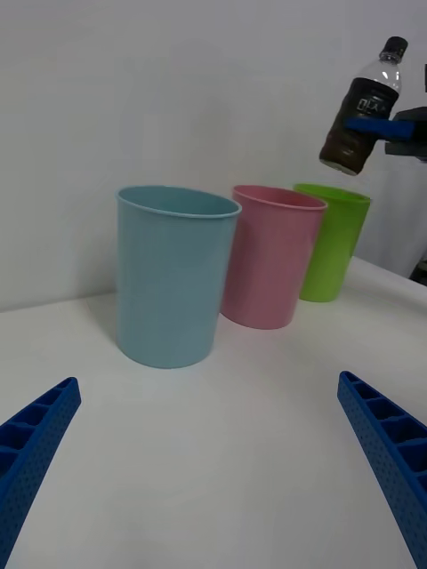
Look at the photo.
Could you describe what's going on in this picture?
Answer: Three open-topped containers in different colours stand in a row on a white surface against a pale wall. At the upper right, a gripper holds a tilted bottle in the air. Blue gripper fingers also show at the lower left and right edges.
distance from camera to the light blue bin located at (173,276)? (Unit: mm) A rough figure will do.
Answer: 402 millimeters.
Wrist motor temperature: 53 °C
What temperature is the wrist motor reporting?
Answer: 53 °C
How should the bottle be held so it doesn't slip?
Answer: Firmly around its middle
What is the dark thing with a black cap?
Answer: A bottle of dark liquid
